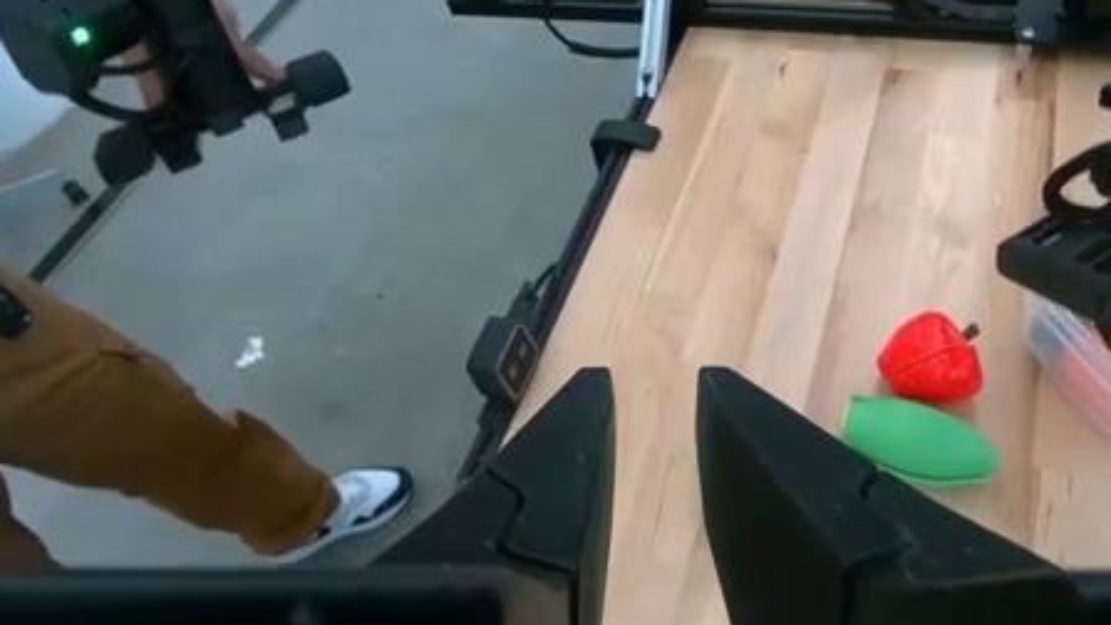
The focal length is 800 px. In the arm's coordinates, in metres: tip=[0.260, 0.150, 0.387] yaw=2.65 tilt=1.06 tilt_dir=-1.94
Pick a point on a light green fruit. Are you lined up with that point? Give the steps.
Light green fruit: pixel (918, 440)
Spot straight below the gripper: below the image
Gap right in the image ≈ 0.108 m
Gap up in the image ≈ 0.160 m
Image right, in the arm's axes = (cos(yaw), sin(yaw)) = (cos(2.65), sin(2.65)) = (-0.882, 0.472)
Image up, in the arm's axes = (-sin(yaw), cos(yaw)) = (-0.472, -0.882)
Move = gap right × image right + gap up × image up = 0.108 × (-0.882, 0.472) + 0.160 × (-0.472, -0.882) = (-0.171, -0.090) m
New position = tip + move = (0.260, 0.150) + (-0.171, -0.090) = (0.089, 0.060) m
Distance to move = √((-0.171)² + (-0.090)²) = 0.193 m
Lined up (within 0.02 m)? 0.193 ≥ 0.02, so no
